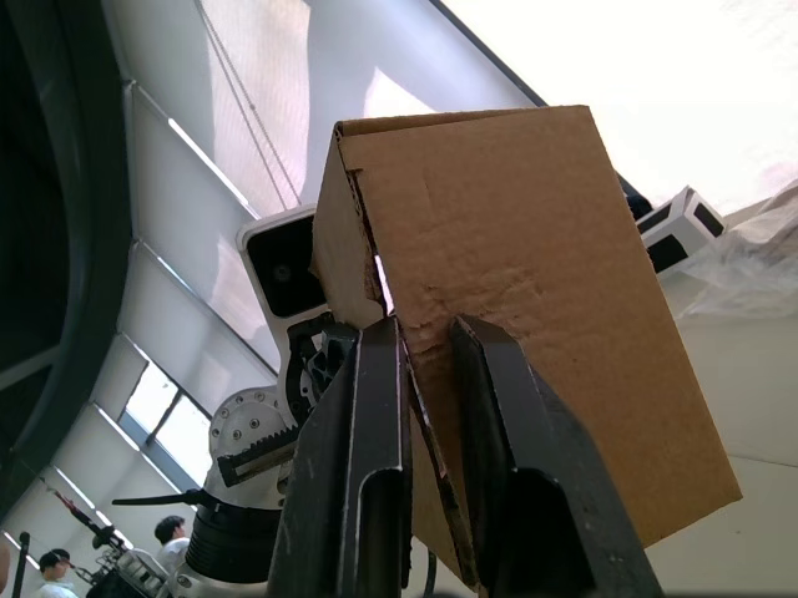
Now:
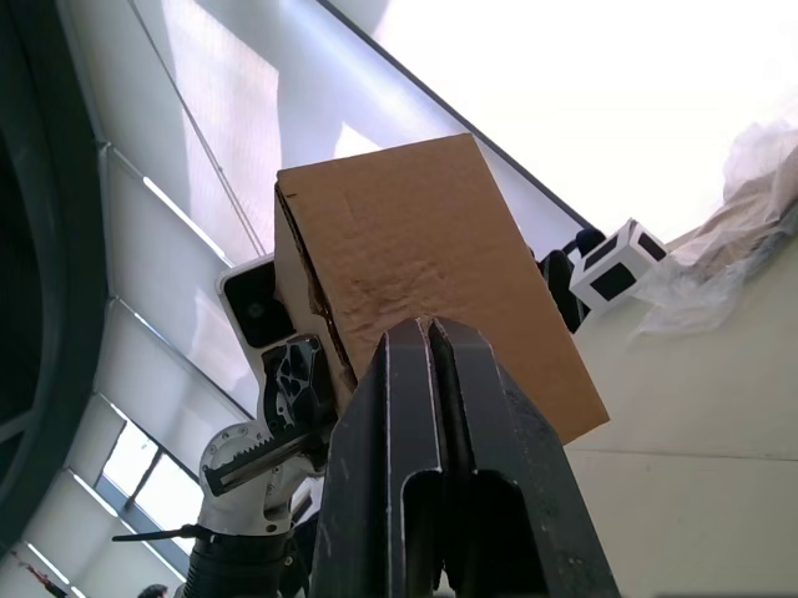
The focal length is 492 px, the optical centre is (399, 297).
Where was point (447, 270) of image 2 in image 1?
moved
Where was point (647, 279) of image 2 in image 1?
[704, 255]
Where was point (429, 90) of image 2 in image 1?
[472, 34]
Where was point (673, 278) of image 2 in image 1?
[738, 256]
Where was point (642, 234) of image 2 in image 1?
[699, 205]
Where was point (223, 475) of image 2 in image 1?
[231, 466]
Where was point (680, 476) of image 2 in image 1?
[738, 480]
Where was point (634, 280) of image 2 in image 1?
[685, 255]
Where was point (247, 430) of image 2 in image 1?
[264, 395]
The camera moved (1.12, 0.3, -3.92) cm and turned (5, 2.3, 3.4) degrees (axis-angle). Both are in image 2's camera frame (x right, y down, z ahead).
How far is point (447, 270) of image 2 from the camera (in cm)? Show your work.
In image 1: it moved, so can't triangulate
Estimated depth ≈ 13.1 cm
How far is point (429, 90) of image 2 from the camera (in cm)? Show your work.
In image 1: (472, 34)
Lens distortion: small
Without the rotation = (472, 34) rotated by (-5, -2.3, -3.4) degrees = (436, 85)
Disparity in x = 436 - 429 = 7 px, too small to triangulate
Estimated depth ≈ 106.3 cm
